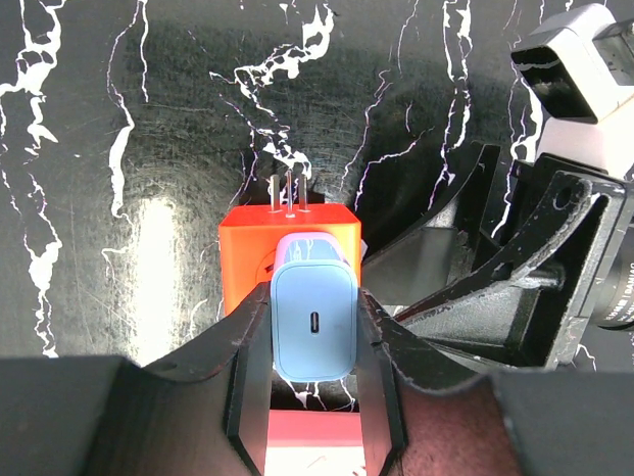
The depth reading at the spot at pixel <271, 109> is 224 millimetres.
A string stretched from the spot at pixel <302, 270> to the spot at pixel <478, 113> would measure 188 millimetres.
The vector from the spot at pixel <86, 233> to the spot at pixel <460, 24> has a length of 247 millimetres.
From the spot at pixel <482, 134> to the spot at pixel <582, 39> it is 107 millimetres.
